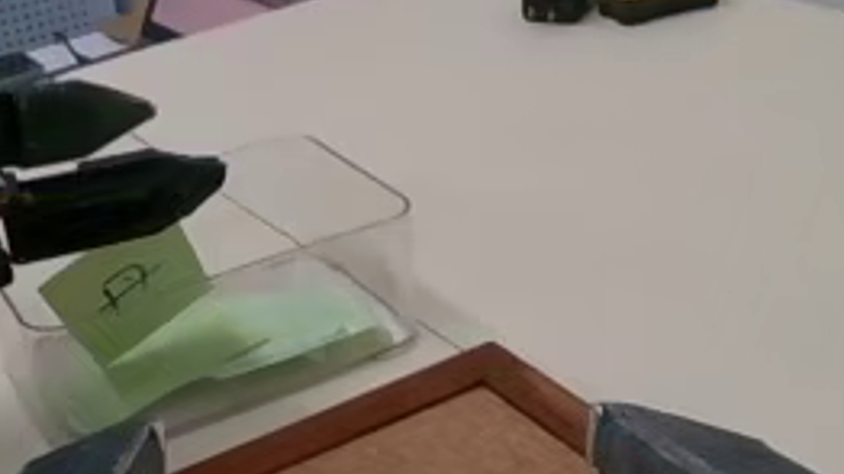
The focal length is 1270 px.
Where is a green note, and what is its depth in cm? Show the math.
Pixel: (120, 291)
Edges: (67, 328), (191, 246)
Size in pixels = sqrt((191 - 67)^2 + (328 - 246)^2) = 149 px
Actual size: about 5.1 cm
Distance = focal length * actual size / size in pixels = 1270 * 5.1 / 149 = 43.5 cm
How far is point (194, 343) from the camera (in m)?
0.450
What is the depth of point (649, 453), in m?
0.089
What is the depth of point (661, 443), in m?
0.088
